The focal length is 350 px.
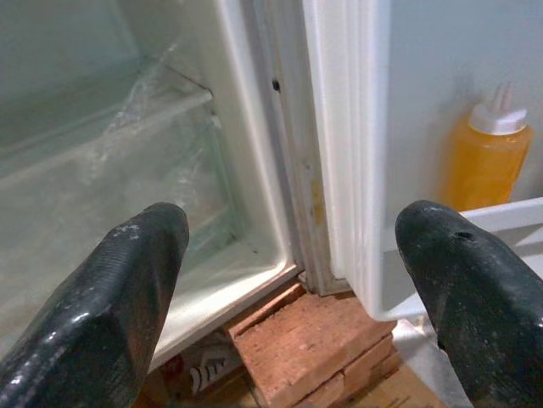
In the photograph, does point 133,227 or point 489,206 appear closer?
point 133,227

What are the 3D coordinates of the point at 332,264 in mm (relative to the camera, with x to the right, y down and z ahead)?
(67, 69, 397)

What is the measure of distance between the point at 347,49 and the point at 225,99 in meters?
0.185

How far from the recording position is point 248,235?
19.95 inches

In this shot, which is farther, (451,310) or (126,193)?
(126,193)

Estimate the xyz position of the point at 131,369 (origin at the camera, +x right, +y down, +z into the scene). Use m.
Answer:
(-0.027, 0.031, 0.065)

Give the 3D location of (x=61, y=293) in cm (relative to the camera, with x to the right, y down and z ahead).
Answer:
(-3.6, 1.5, 5.9)

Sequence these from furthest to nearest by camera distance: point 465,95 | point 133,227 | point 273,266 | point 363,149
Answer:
1. point 273,266
2. point 465,95
3. point 363,149
4. point 133,227

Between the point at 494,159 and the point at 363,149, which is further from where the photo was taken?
the point at 494,159

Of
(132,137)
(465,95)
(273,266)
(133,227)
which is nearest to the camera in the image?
(133,227)

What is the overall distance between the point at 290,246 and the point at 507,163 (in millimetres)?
247

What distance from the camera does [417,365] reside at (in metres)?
0.585

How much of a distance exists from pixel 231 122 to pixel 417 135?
0.188 metres

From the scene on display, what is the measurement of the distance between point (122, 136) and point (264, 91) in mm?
161

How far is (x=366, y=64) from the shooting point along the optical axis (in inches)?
7.43

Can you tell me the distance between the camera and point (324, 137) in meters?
0.273

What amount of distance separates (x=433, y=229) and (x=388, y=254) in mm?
220

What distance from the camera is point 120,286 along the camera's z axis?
61 millimetres

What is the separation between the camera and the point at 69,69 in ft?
1.664

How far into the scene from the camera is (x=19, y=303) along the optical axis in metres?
0.381

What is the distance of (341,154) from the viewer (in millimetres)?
257

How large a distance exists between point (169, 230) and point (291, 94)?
0.219m

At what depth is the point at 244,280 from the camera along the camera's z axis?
0.460m
